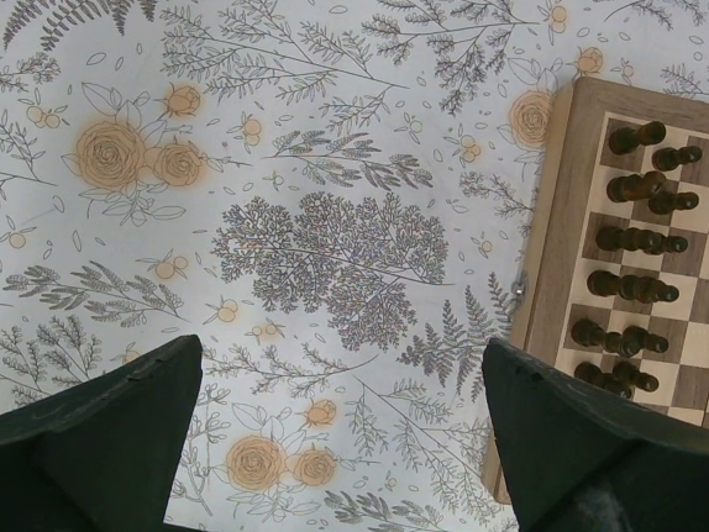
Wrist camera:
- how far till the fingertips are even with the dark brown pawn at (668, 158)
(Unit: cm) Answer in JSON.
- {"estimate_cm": 18.2}
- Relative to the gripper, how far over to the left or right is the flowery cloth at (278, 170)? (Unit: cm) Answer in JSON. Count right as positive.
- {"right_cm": -4.2}
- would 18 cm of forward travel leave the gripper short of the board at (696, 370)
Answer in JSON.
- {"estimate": false}
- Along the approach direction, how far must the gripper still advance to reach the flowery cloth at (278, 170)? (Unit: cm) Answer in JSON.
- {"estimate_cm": 17.3}
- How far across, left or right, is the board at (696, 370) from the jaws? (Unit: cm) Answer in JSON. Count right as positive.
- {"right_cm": 24.9}
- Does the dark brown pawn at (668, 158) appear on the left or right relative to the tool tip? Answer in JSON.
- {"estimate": "right"}
